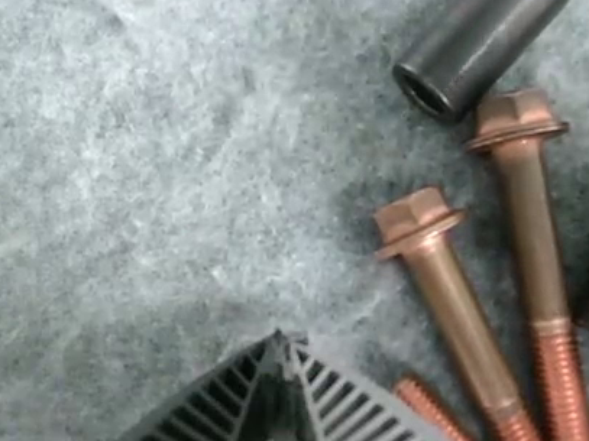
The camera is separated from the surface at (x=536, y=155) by 126 millimeters.
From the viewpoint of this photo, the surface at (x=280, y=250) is 140 millimeters away.
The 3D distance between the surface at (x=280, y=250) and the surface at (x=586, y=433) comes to 71 millimeters.
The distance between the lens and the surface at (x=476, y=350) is 125 millimeters.
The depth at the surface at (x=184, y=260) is 142 millimeters.
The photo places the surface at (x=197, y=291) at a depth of 141 millimeters.
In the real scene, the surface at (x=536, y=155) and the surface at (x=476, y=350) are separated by 40 millimeters, point to point.
